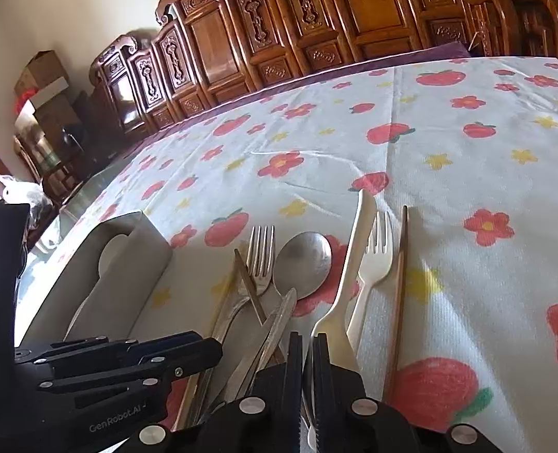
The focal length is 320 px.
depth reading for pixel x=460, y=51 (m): 0.777
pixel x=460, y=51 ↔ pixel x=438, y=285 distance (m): 0.976
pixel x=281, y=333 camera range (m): 0.185
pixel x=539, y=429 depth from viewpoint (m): 0.083
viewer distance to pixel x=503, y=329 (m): 0.128
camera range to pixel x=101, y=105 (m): 1.729
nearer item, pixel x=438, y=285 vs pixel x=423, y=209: pixel x=438, y=285
